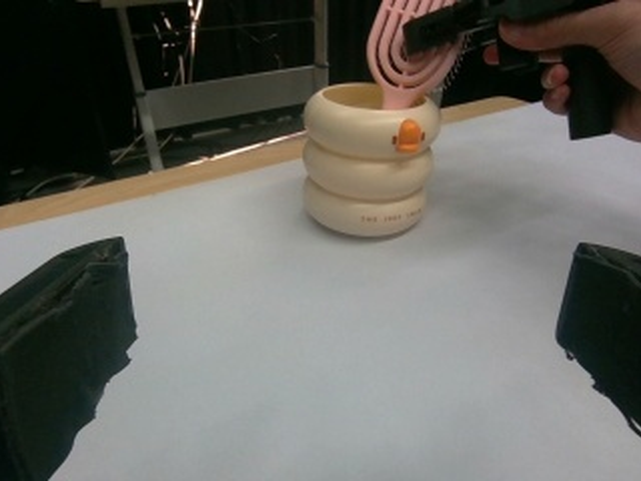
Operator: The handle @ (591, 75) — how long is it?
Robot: 2.1 inches
